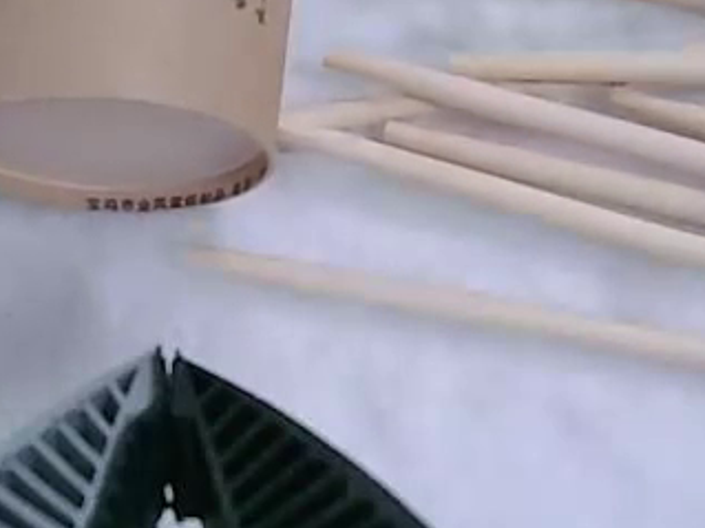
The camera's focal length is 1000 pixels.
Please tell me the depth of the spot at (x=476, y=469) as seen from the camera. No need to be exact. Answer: 171 millimetres.
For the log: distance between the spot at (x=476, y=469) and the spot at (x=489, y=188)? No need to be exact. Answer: 49 millimetres.
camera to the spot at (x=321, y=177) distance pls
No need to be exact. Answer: 190 millimetres.
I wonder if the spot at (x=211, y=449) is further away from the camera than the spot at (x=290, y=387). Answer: No.
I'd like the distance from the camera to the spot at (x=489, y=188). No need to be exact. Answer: 184 millimetres.
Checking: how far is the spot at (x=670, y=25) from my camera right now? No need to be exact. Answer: 194 millimetres.
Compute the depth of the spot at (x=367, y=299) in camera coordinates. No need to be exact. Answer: 181 millimetres.
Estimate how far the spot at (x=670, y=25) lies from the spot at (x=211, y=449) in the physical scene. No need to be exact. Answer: 129 millimetres.
